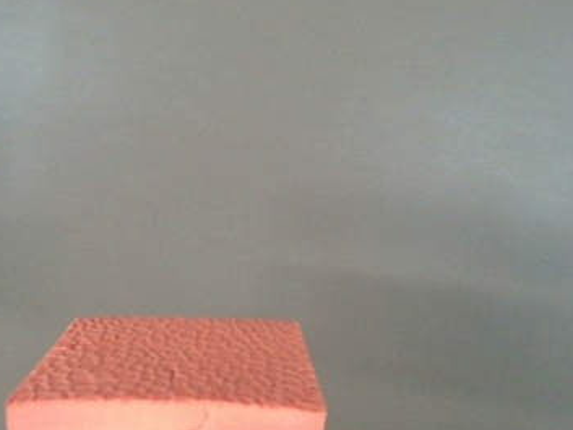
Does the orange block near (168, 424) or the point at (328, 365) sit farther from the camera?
That's the point at (328, 365).
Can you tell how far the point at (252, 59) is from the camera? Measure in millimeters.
The point at (252, 59) sits about 418 mm away.
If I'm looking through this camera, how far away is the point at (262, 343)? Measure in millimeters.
Its depth is about 154 mm.
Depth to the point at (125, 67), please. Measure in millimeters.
Approximately 410 mm.
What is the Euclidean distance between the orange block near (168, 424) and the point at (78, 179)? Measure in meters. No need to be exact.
It's about 0.33 m.
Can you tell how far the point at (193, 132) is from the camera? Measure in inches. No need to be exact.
Roughly 17 in.
